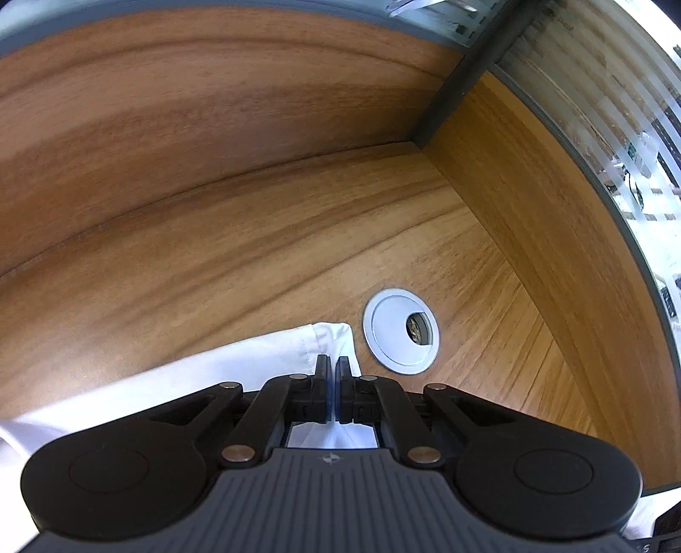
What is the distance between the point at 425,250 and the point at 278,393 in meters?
0.20

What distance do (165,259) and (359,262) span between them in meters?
0.13

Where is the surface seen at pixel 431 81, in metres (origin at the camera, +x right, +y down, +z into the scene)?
(0.088, -0.191, 0.247)

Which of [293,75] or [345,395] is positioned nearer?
[345,395]

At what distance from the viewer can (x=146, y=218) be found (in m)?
0.17

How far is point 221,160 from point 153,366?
136 millimetres

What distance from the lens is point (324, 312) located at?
0.645 feet

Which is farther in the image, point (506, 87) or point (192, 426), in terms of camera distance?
point (506, 87)

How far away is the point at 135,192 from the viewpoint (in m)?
0.16

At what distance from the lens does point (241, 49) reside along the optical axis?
0.416 ft

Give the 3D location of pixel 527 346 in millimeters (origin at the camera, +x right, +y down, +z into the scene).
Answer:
(183, 59, 264)

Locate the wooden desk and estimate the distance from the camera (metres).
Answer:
(256,238), 0.201 metres

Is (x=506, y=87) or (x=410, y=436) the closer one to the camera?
(x=410, y=436)

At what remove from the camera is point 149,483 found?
0.05 meters

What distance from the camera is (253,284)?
0.612 feet

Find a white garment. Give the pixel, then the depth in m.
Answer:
(256, 362), 0.150 m

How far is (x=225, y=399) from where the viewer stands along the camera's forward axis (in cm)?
8.4

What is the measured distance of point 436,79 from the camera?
248mm

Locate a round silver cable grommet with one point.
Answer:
(400, 331)

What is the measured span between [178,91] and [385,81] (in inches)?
6.43
